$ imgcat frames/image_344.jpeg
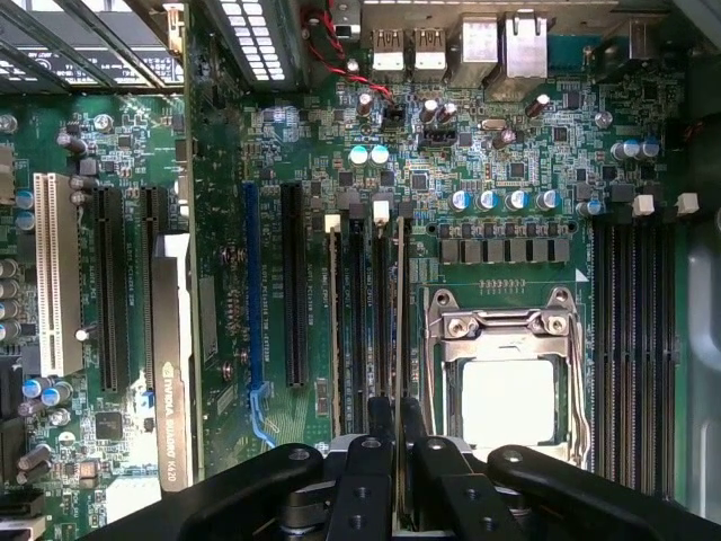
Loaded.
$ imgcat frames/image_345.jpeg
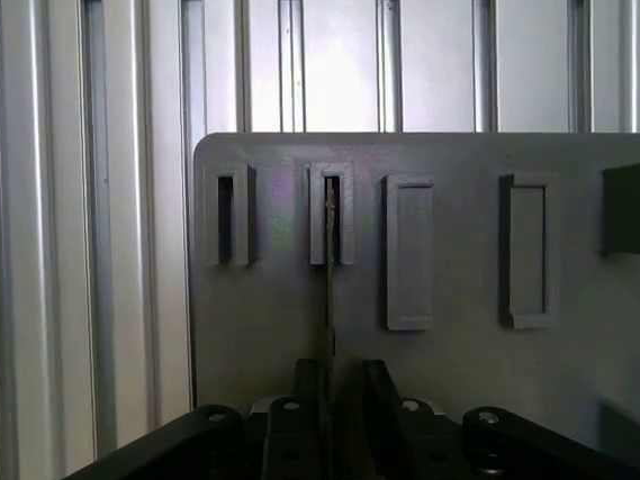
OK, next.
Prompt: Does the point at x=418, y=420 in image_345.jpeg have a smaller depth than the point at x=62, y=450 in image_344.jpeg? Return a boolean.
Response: true

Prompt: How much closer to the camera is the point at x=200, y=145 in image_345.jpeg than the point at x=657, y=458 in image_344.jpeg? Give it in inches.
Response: 1.5 inches

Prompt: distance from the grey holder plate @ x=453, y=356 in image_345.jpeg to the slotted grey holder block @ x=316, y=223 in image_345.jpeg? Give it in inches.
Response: 3.0 inches

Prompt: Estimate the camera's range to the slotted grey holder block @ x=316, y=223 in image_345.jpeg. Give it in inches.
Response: 6.2 inches

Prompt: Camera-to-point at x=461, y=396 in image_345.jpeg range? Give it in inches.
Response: 6.9 inches

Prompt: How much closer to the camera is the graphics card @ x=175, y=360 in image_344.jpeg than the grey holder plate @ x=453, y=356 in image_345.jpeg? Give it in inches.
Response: 1.7 inches

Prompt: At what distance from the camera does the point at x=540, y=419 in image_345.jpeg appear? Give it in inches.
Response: 7.0 inches

